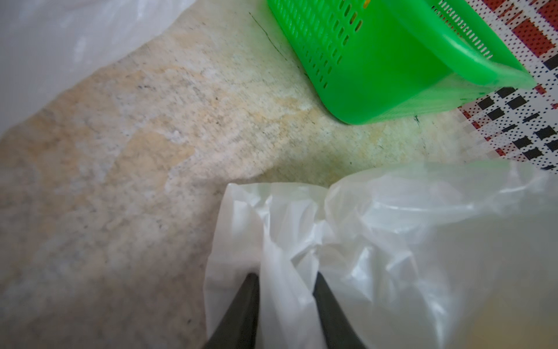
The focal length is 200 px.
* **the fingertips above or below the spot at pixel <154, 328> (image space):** above
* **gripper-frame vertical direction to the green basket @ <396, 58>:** up
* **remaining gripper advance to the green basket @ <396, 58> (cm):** 7.8
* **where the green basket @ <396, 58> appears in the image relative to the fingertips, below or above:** above
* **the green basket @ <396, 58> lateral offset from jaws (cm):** 7.3 to the right
